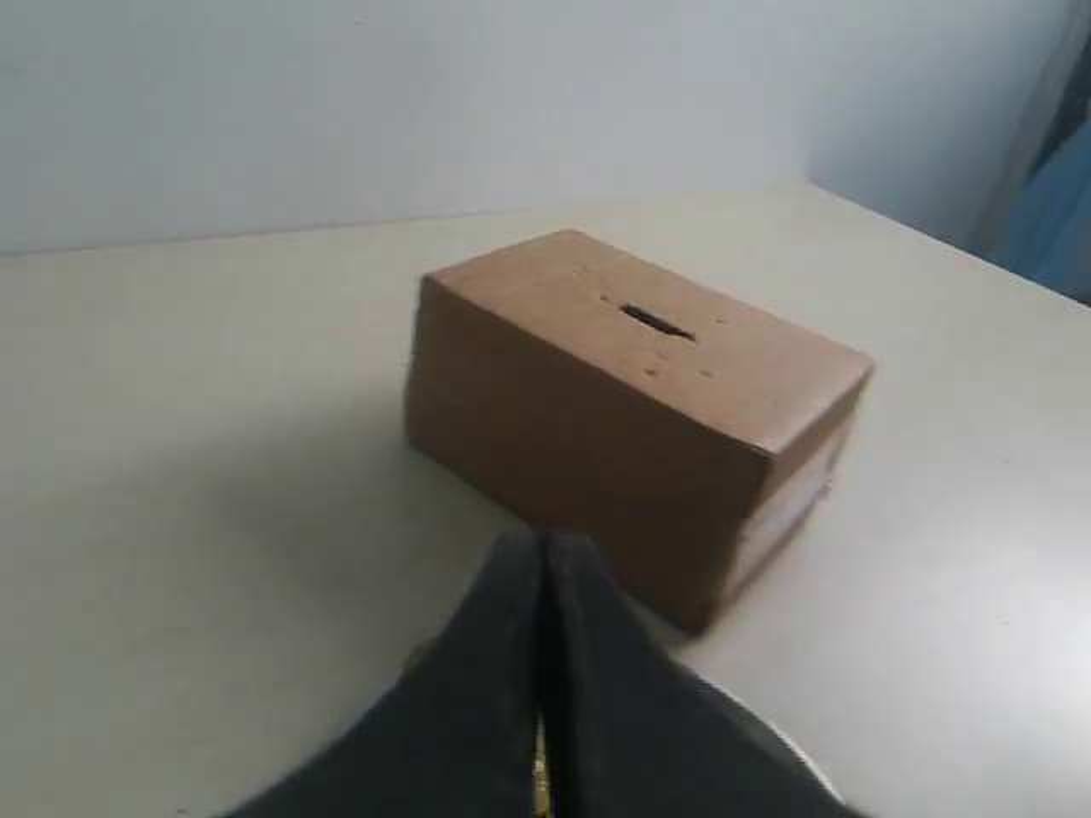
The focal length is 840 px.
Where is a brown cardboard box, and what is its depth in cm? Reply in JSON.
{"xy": [638, 409], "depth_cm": 36.2}
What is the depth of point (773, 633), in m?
0.397
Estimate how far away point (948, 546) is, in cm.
47.7
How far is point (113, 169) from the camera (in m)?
0.593
